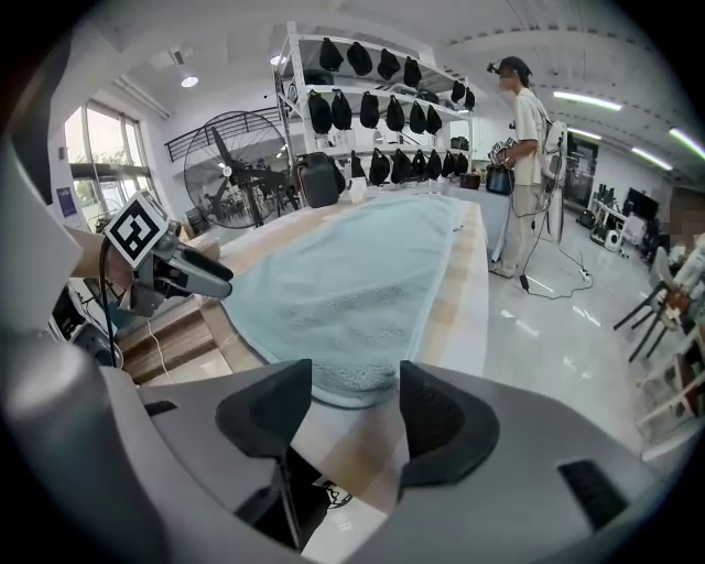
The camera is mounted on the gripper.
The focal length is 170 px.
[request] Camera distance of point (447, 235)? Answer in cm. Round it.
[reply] Close to 28 cm.
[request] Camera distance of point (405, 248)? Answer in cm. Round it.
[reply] Close to 26 cm.
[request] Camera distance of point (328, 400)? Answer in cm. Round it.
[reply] Close to 10 cm.
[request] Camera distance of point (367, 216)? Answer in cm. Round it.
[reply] Close to 41 cm.
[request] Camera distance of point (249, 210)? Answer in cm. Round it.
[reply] Close to 106 cm.
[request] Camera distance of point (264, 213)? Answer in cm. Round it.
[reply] Close to 112 cm.
